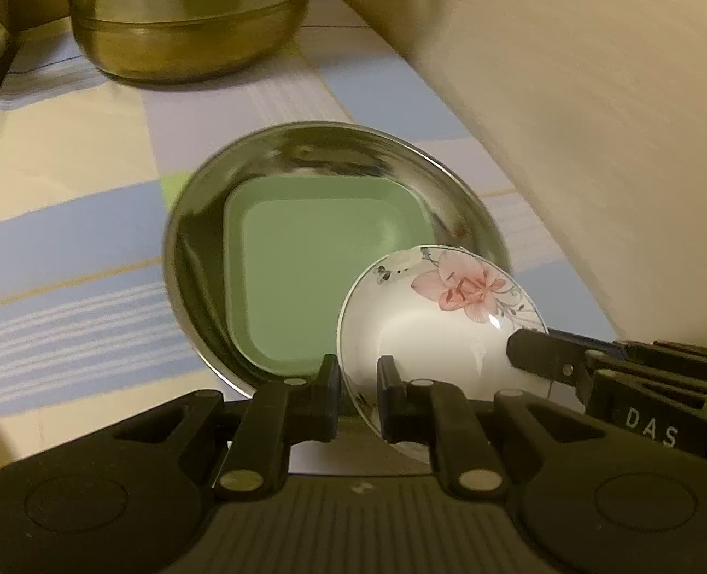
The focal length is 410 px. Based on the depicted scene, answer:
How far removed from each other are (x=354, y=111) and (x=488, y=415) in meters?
0.324

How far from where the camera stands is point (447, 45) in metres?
0.376

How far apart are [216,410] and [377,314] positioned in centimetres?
10.5

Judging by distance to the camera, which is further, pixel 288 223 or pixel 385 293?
pixel 288 223

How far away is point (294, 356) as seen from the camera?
8.85 inches

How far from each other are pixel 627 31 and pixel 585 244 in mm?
186

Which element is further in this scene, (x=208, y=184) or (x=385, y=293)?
(x=208, y=184)

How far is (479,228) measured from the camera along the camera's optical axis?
0.880ft

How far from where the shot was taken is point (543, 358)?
0.173 m

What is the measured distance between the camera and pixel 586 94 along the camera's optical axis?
0.875 ft

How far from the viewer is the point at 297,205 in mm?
267

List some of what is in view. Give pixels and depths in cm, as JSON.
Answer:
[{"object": "steel dish", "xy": [207, 224], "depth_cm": 23.3}, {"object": "green square plate", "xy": [317, 257], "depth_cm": 25.9}, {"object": "checked tablecloth", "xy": [54, 224], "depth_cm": 23.0}, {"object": "floral bowl", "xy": [443, 323], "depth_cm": 19.0}]

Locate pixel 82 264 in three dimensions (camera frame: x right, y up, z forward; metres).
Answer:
(-0.176, 0.012, 0.224)

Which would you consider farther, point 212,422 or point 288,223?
point 288,223

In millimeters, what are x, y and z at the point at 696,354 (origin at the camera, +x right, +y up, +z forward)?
(165, -36, 144)

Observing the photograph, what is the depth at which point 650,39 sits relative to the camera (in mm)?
195

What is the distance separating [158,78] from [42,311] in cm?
22.5

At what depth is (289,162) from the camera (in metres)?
0.267
